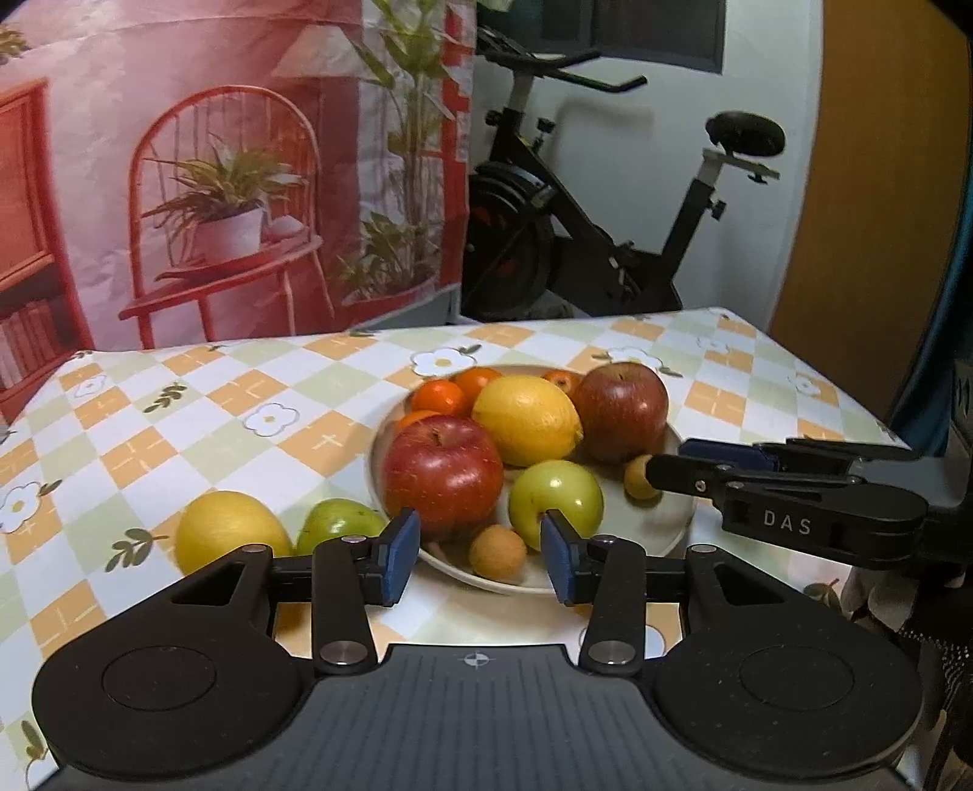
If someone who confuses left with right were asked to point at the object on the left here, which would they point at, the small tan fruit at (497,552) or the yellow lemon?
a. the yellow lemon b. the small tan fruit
b

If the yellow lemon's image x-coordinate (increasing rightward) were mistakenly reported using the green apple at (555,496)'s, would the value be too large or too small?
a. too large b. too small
a

